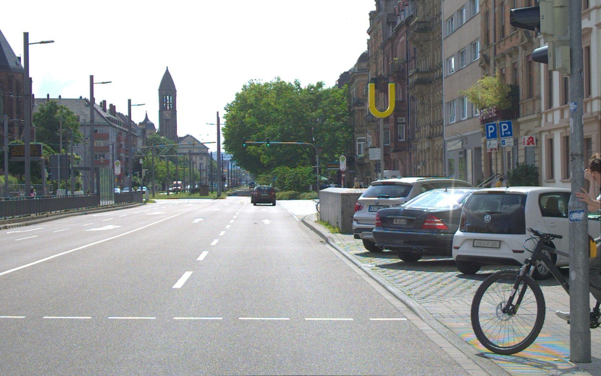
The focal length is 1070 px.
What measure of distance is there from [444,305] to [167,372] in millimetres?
5472

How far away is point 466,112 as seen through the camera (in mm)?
74573

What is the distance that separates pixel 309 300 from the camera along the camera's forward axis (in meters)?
14.2

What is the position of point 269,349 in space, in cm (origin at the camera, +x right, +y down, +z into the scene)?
(-26, 146, 956)

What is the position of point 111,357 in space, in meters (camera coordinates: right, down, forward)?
(-1.60, 1.47, 9.19)

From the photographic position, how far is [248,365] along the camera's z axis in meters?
8.75

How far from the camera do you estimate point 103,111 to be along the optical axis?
7141cm

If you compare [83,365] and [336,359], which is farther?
[336,359]

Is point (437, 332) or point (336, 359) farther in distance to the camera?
point (437, 332)

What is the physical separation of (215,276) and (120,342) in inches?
286

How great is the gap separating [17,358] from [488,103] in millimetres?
52768

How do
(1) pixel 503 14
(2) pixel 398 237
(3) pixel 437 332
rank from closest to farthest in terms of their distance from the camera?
(3) pixel 437 332
(2) pixel 398 237
(1) pixel 503 14

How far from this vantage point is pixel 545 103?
52198 millimetres

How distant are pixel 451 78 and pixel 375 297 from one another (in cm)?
6566

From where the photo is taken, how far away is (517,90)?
56.0 m

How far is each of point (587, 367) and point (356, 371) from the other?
1.87 m

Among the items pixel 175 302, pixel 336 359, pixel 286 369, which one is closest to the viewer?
pixel 286 369

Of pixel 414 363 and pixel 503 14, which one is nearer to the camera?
pixel 414 363

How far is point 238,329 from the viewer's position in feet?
36.2

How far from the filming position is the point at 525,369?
28.3ft

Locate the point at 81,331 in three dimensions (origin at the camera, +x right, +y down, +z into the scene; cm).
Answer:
(-217, 146, 1073)

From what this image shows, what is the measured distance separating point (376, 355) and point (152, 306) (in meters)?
4.48

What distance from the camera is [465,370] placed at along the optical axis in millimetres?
8516
